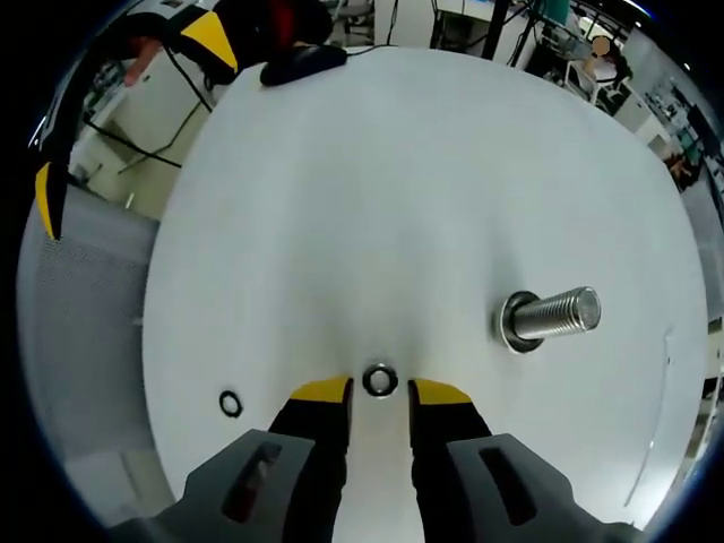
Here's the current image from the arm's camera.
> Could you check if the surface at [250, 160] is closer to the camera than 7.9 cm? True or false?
False
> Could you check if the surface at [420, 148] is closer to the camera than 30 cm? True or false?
True
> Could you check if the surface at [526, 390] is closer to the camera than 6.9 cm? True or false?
False
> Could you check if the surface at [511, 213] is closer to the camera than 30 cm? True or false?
True
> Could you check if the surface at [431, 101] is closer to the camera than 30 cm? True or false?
True
